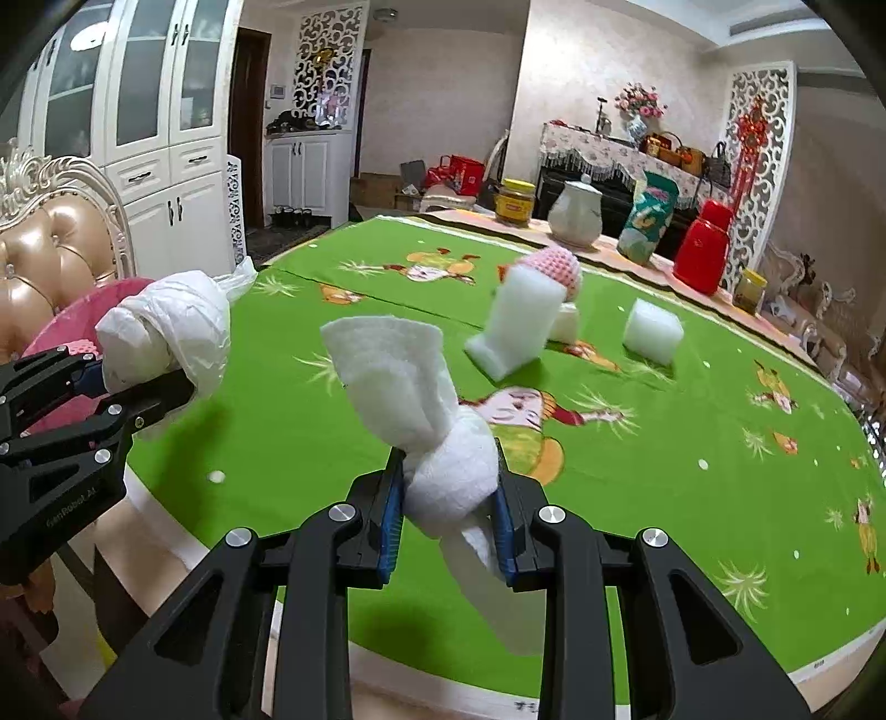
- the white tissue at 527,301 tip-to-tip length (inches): 4.0
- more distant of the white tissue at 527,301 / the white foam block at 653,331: white foam block
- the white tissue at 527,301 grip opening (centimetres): 5.8
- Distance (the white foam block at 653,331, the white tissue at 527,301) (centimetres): 18.4
